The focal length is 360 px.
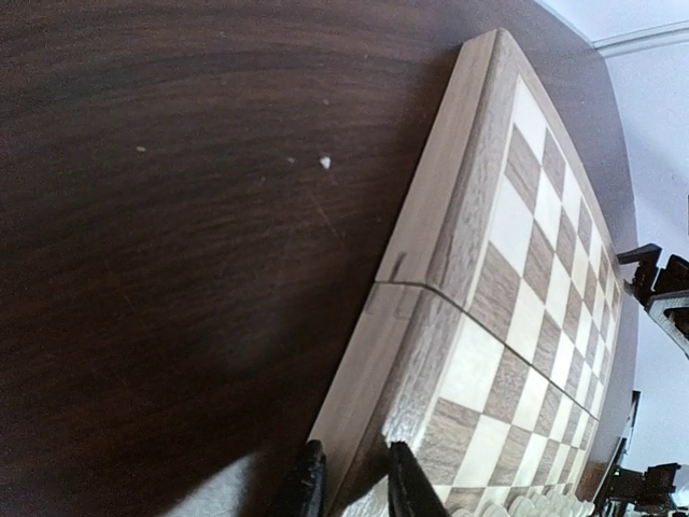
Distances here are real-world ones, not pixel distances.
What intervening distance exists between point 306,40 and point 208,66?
3.7 cm

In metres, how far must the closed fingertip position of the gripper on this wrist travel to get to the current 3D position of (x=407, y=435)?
0.02

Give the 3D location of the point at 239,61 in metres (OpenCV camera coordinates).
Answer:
(-0.034, -0.060, 0.091)

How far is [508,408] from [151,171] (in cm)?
15.7

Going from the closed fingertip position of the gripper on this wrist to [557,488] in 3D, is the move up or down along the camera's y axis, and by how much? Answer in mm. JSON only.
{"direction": "down", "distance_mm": 110}

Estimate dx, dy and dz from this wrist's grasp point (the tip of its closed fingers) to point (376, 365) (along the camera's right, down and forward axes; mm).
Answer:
(5, -25, 8)

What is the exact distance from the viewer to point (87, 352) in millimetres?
68

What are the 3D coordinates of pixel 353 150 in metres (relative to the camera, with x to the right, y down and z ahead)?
(0.000, -0.039, 0.117)

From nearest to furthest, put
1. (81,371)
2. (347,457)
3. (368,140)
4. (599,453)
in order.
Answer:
(81,371) < (347,457) < (368,140) < (599,453)

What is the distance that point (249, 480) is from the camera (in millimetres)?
94

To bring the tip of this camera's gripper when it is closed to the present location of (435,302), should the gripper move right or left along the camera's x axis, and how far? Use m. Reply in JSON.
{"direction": "right", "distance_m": 0.023}

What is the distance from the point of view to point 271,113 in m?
0.10

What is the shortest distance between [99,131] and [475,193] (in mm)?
115

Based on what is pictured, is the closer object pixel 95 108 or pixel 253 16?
pixel 95 108

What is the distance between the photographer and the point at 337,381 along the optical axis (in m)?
0.11

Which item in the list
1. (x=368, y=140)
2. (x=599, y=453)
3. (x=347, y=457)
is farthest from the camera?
(x=599, y=453)

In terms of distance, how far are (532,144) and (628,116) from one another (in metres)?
0.56

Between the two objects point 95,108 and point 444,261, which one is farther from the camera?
point 444,261

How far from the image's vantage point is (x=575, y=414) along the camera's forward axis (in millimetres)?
209

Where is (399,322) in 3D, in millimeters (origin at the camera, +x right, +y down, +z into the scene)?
(13, 16, 104)

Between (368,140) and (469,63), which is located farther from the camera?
(469,63)

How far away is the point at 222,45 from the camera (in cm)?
8.7

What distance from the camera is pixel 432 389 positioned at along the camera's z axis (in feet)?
0.34

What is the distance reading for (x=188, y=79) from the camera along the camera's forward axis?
0.08 m

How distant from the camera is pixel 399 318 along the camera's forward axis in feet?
0.34

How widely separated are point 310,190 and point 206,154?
0.03m

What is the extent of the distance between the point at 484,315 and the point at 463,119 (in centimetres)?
7.4
